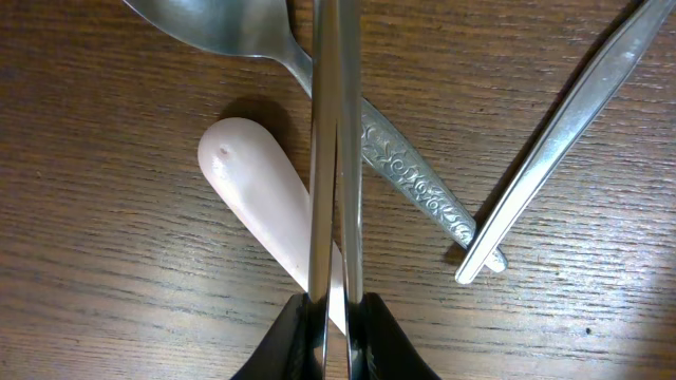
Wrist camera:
Which of pixel (111,321) or pixel (536,175) is the shorter distance from the camera?
pixel (536,175)
Pixel (391,125): less than 120 millimeters from camera?
Yes.
please estimate depth for pixel (214,49)
Give it in millimeters.
84
What's the 3D distance pixel (536,175) to pixel (391,125)? Give it in millimeters.
42
